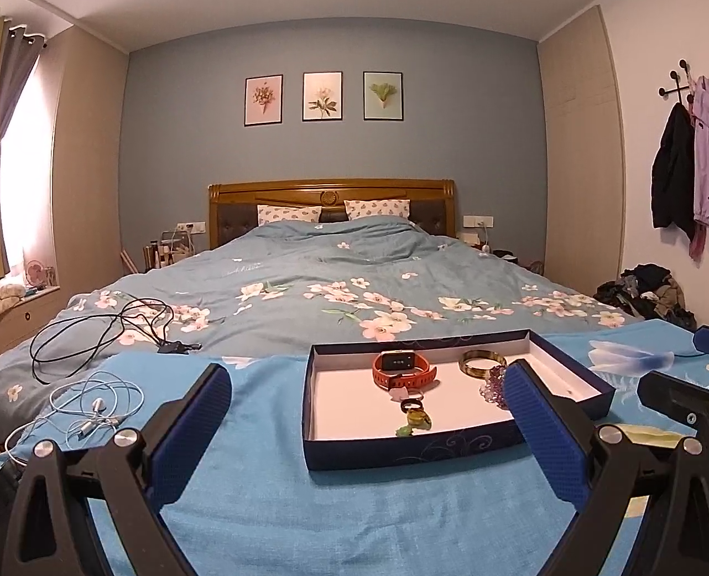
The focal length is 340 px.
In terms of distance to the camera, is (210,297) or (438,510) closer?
(438,510)

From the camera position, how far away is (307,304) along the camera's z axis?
0.763 metres

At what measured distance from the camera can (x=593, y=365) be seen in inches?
14.31

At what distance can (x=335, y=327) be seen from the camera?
660 mm

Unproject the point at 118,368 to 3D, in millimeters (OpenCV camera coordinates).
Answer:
(-315, 111, 367)

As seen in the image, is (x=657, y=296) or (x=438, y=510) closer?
(x=438, y=510)

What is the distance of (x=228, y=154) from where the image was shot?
90.71 inches

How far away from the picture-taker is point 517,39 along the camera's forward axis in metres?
2.082

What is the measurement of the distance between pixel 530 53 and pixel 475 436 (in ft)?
10.323

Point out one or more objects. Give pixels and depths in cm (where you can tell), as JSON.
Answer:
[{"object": "gold bangle", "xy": [482, 363]}, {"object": "dark blue tray", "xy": [407, 451], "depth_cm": 24.1}, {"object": "black cable", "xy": [103, 331]}, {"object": "orange watch", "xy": [403, 372]}, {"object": "purple bead bracelet", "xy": [495, 393]}]

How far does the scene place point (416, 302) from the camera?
3.199 feet

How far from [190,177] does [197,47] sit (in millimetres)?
1141

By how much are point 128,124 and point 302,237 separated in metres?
1.964

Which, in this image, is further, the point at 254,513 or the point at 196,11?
the point at 196,11

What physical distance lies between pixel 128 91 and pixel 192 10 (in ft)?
3.199

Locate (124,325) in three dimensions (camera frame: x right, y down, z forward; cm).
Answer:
(-60.6, 10.6, 74.6)

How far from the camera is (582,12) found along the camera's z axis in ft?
4.571

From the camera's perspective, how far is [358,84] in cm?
220.1
